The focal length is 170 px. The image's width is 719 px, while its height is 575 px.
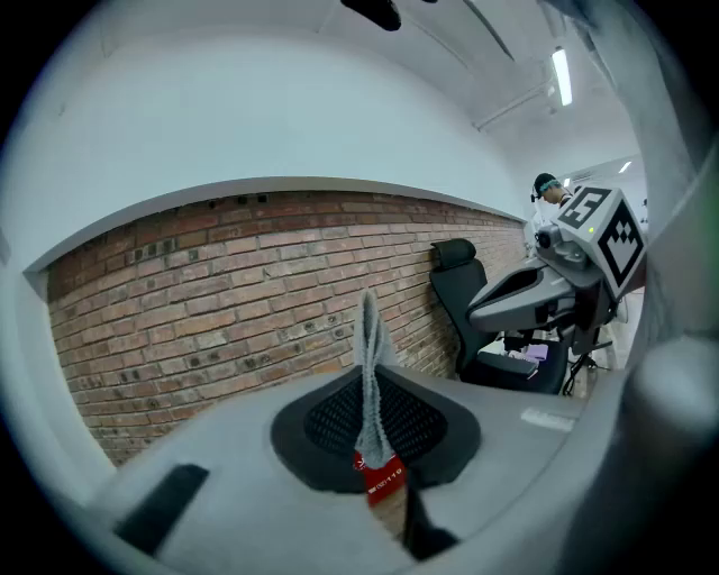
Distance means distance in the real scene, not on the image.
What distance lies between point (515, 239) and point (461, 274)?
2300mm

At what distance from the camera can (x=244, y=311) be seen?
51.4cm

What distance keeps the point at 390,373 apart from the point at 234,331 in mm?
615

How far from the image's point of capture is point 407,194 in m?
0.843

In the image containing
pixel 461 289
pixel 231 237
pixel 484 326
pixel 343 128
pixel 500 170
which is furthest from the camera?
pixel 500 170

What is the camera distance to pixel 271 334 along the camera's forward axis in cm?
55.0

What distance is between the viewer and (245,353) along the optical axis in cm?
50.0

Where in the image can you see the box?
(382,477)

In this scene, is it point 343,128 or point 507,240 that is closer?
point 343,128

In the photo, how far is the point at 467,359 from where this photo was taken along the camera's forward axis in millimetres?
781

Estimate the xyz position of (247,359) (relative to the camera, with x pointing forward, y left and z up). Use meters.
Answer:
(0.500, 0.403, -0.264)

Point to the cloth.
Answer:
[367,365]

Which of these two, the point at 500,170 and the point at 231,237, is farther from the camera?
the point at 500,170

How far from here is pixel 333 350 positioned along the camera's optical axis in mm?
654

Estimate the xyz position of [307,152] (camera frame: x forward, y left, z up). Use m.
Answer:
(0.499, 0.197, 0.474)

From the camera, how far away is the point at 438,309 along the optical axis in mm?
981

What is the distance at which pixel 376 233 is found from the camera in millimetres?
799

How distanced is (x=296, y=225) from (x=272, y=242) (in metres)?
0.114

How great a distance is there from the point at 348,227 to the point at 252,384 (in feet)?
2.424
